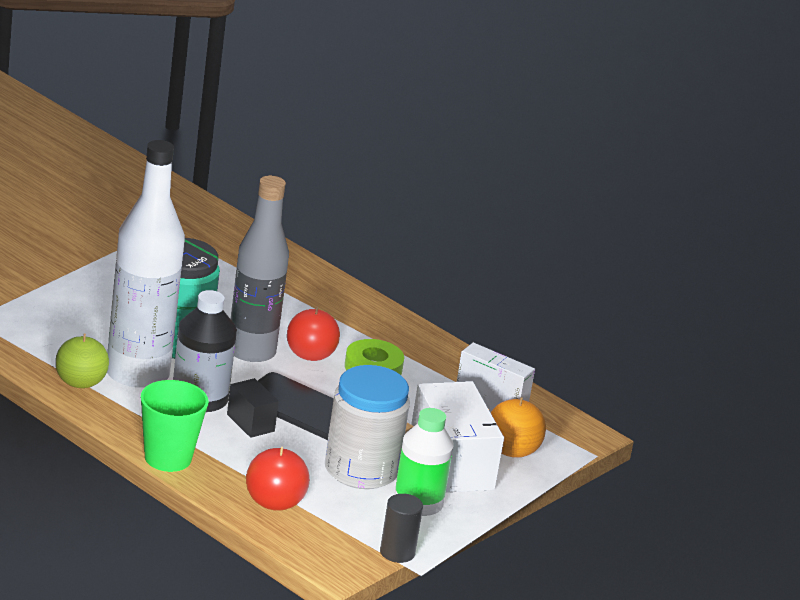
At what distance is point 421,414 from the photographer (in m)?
3.116

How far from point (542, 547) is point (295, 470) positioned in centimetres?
146.6

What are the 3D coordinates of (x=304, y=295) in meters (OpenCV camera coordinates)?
(-0.120, -0.006, 3.534)

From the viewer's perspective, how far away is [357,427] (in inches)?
123.45

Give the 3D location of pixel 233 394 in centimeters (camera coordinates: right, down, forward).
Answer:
(-19.2, 10.9, 325.4)

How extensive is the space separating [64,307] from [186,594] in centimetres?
95.2

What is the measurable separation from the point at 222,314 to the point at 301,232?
204.4 cm

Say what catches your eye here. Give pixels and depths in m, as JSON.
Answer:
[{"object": "bottle", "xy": [261, 277], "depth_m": 3.322}]

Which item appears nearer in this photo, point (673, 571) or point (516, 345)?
point (673, 571)

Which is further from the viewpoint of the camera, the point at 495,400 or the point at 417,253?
the point at 417,253

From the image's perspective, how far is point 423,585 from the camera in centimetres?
437.4

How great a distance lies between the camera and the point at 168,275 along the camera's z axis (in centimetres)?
323.3

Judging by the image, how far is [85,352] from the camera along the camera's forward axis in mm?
3251

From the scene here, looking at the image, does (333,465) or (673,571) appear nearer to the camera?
(333,465)

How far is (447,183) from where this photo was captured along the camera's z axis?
5.522 metres

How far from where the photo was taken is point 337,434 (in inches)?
124.34

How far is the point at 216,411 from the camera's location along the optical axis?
10.759 feet

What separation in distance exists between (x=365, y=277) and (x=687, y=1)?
1.594 m
